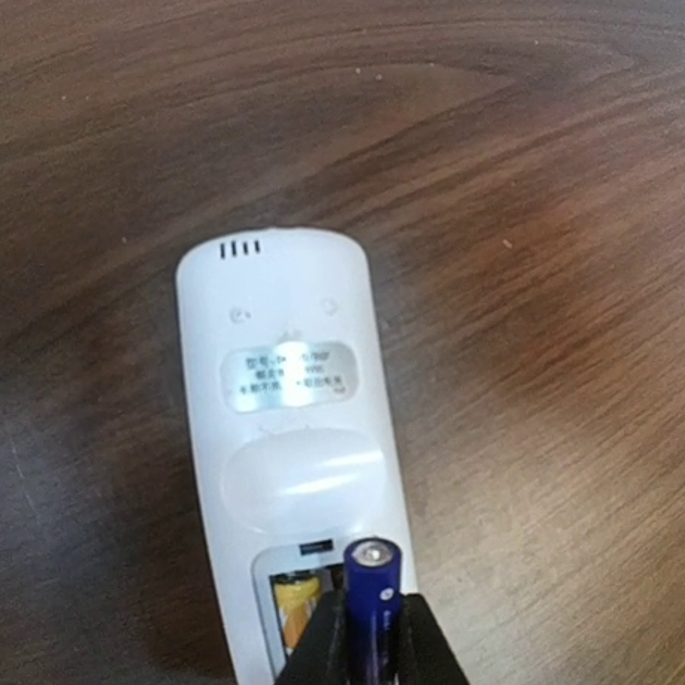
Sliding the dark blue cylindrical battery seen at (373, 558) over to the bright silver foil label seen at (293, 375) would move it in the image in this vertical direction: up.
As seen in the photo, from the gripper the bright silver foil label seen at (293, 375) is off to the left.
